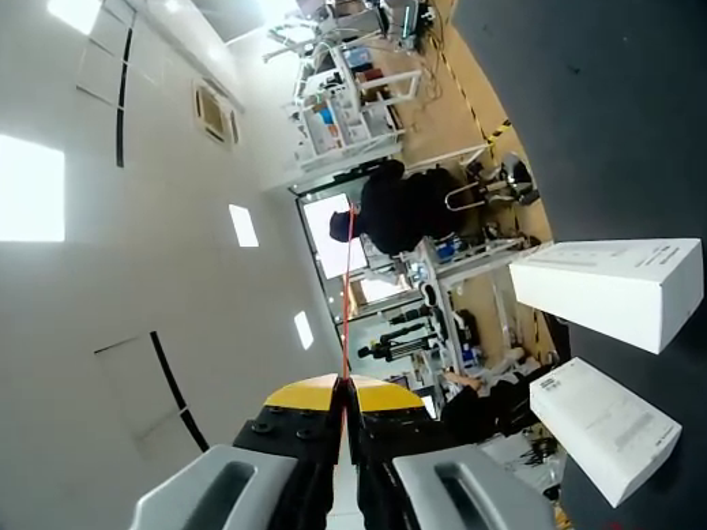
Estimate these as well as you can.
Estimate the distance between the camera and the spot at <578, 247>.
=> 0.30 m
The spot at <236, 127> closer than 6 m to the lens? Reply YES or NO.
=> YES
Give me the range from the camera to the spot at <395, 57>.
=> 2.84 m
Work out how far the spot at <124, 352> is from the camera's viewpoint.
=> 1.29 m
What depth would a depth sensor at the camera report for the spot at <470, 352>?
=> 3.87 m
What's the straight distance from the spot at <124, 352> over to the spot at <395, 57>?
=> 3.96 m
please estimate depth for the spot at <124, 146>
=> 1.59 m
Work out how far the spot at <267, 258> is from the camera's viewpoint.
=> 4.21 m
